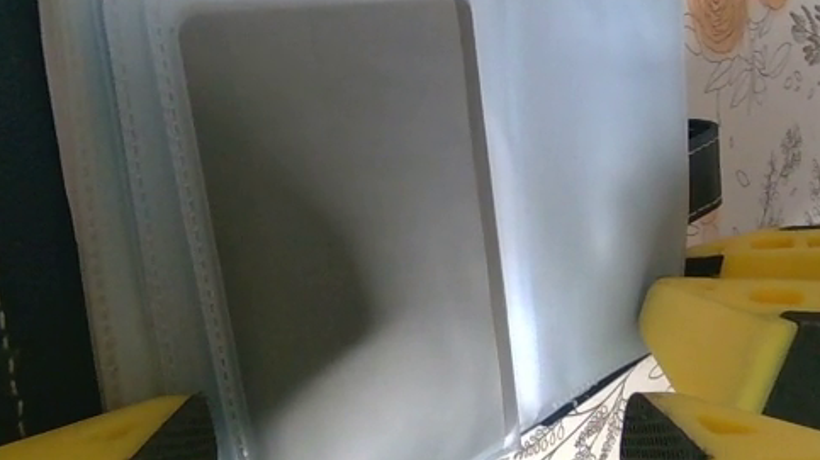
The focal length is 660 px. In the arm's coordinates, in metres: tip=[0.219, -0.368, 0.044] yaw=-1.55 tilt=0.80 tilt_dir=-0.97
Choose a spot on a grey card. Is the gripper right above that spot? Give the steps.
Grey card: at (340, 286)
Spot straight below the gripper: (354, 396)
Error right in the image ≈ -0.002 m
Error up in the image ≈ 0.018 m
Image right, in the arm's axes = (cos(yaw), sin(yaw)) = (cos(-1.55), sin(-1.55)) = (0.021, -1.000)
Image up, in the arm's axes = (-sin(yaw), cos(yaw)) = (1.000, 0.021)
Move = error right × image right + error up × image up = -0.002 × (0.021, -1.000) + 0.018 × (1.000, 0.021) = (0.018, 0.002) m
Target = tip + move = (0.219, -0.368) + (0.018, 0.002) = (0.237, -0.366) m
Distance to move = √(0.018² + 0.002²) = 0.018 m
Lined up (within 0.02 m)? 0.018 < 0.02, so yes
